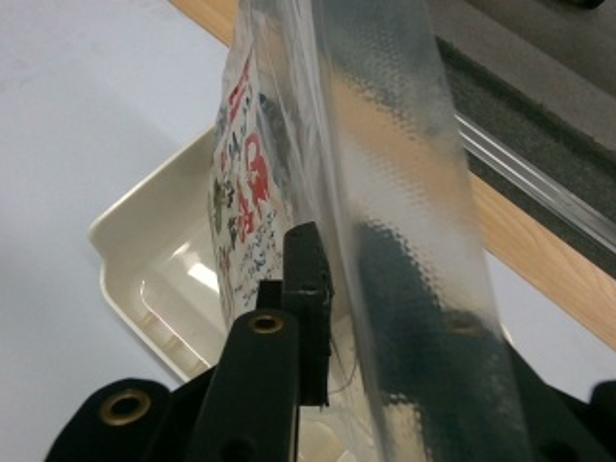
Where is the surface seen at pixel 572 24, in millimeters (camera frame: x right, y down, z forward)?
(883, -692, 1399)

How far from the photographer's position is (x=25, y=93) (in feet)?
1.198

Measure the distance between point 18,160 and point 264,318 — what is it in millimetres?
359

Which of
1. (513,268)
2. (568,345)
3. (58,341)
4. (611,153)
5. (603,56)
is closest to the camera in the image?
(58,341)

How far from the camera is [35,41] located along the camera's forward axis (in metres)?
0.387

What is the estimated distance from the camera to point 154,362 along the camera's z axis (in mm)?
296

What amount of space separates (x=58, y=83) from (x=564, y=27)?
157.4 cm

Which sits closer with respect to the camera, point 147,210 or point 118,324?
point 147,210

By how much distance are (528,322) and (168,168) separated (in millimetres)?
298

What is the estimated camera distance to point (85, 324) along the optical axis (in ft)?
0.980

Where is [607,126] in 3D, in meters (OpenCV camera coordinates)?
(0.887, -0.312, 1.246)

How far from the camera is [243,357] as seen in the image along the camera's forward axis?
6.6 cm

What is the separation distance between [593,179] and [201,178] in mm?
1241

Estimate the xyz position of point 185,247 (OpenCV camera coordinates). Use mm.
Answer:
(-95, 13, 325)

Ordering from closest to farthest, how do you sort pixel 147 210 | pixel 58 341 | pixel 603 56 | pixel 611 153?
pixel 147 210 < pixel 58 341 < pixel 611 153 < pixel 603 56

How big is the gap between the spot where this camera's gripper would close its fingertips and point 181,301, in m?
0.226

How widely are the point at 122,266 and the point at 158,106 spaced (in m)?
0.167

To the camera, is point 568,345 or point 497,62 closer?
point 568,345

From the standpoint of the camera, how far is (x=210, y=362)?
0.970 ft

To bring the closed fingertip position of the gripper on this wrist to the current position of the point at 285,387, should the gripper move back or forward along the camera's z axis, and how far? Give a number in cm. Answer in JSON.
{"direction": "back", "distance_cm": 5.2}

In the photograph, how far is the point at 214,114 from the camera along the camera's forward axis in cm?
37.9

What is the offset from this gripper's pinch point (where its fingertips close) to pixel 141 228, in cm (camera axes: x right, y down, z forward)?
(-11.6, -0.8, 16.0)

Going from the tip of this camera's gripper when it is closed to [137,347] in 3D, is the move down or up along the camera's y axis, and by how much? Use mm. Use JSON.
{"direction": "down", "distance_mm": 77}

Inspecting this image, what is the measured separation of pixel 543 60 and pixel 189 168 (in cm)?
141.7

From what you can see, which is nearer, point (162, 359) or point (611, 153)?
point (162, 359)

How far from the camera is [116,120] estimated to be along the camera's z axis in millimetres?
365

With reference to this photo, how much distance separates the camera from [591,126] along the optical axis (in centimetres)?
124.0
